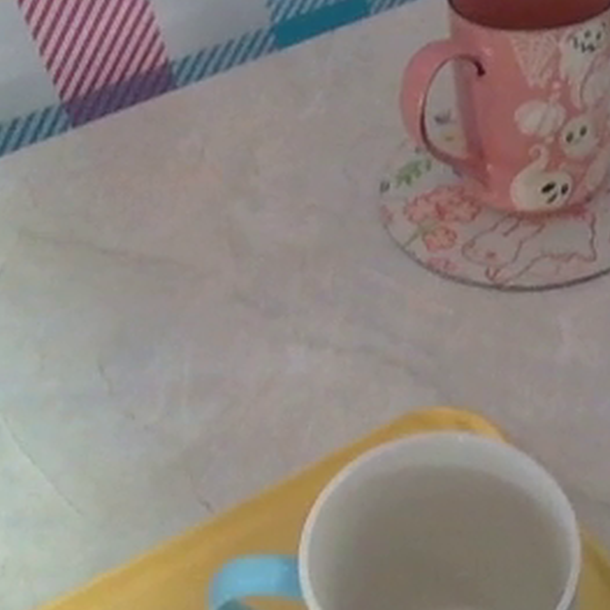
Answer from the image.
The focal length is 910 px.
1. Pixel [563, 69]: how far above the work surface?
9.8 centimeters
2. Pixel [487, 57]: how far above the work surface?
10.6 centimeters
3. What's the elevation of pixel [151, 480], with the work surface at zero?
0.0 centimeters
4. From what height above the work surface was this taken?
34.3 centimeters
